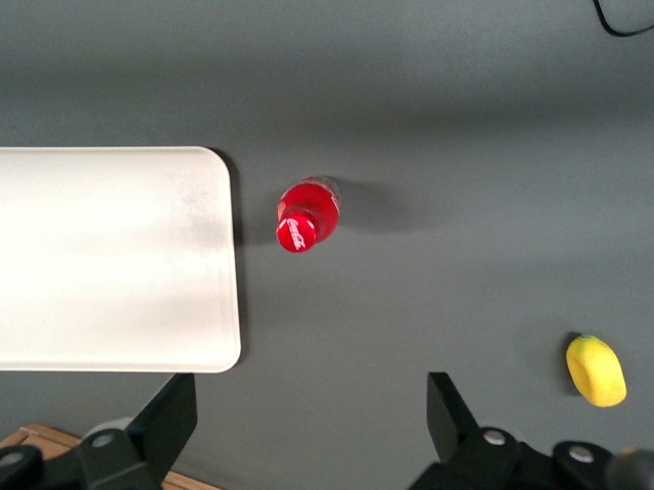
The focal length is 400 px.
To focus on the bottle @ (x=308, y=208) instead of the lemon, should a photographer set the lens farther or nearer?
Nearer

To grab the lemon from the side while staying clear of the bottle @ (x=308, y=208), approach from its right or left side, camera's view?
Right

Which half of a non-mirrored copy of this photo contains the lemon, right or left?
Right

